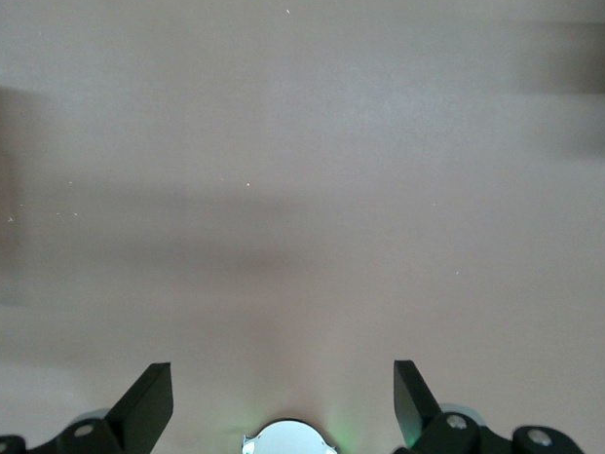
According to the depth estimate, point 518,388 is 692 millimetres from the camera.
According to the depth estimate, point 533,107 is 583 millimetres from the camera.
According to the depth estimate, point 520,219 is 623 millimetres from the camera.
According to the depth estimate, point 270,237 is 656 millimetres from the camera.
